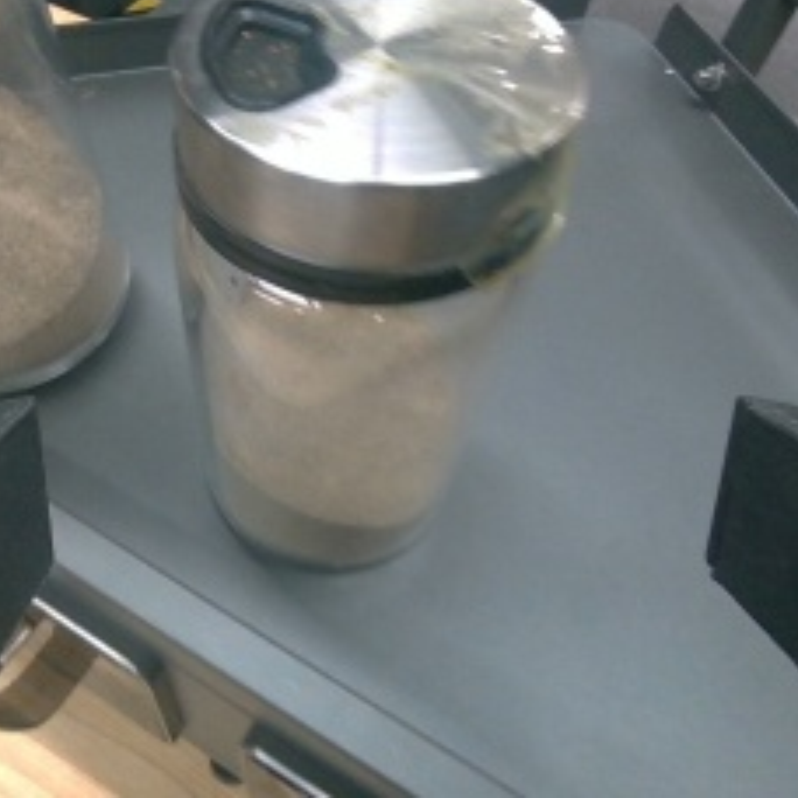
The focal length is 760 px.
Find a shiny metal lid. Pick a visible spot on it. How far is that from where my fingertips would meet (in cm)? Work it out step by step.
Where the fingertips would meet: at (373, 422), depth ≈ 11.2 cm
Shiny metal lid: at (379, 75), depth ≈ 9.2 cm
Forward = object depth - fingertip depth = 9.2 - 11.2 = -2.0 cm
Right of the fingertips ≈ -0.1 cm
Down from the fingertips ≈ -4.3 cm
Total distance = sqrt(forward^2 + right^2 + down^2) = sqrt((-2.0)^2 + (-0.1)^2 + (-4.3)^2) = 4.7 cm
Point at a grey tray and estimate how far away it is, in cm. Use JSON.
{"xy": [533, 663], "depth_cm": 15.1}
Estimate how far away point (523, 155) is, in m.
0.08
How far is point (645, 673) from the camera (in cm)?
15.1
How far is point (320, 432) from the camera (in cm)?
12.0
